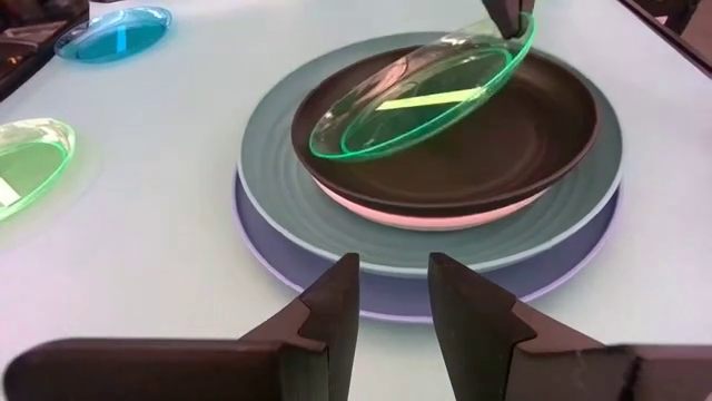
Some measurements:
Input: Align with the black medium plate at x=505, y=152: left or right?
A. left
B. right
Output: B.
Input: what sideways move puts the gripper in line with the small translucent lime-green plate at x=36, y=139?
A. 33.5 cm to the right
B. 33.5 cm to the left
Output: B.
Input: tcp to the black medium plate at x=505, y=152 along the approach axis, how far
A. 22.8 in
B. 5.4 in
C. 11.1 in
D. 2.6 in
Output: B.
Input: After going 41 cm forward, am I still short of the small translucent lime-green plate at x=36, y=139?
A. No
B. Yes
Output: A.
